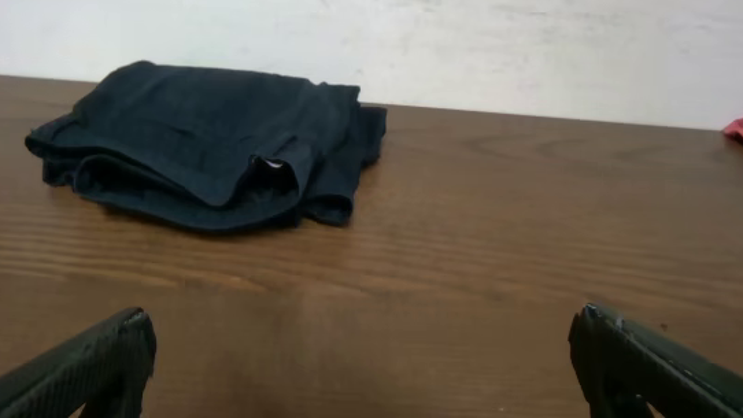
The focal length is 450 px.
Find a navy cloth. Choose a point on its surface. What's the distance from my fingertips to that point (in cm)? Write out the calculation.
Where the fingertips would meet: pixel (359, 329), depth ≈ 9.5 cm
Navy cloth: pixel (215, 150), depth ≈ 41.5 cm
Ahead = object depth - fingertip depth = 41.5 - 9.5 = 32.0 cm
Right of the fingertips ≈ -13.7 cm
Down from the fingertips ≈ -5.4 cm
Straight-line distance = sqrt(ahead^2 + right^2 + down^2) = sqrt(32.0^2 + (-13.7)^2 + (-5.4)^2) = 35.2 cm
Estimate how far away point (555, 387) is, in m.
0.272
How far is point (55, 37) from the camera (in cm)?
56.0
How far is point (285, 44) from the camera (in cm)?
56.9
